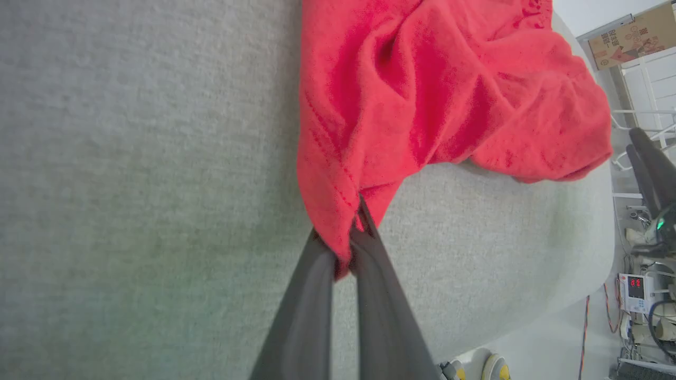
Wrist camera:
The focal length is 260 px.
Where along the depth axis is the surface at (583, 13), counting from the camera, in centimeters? 103.9
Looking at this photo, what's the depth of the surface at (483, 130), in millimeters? 190
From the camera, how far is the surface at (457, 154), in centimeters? 19.8
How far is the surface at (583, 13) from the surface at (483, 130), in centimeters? 143.7
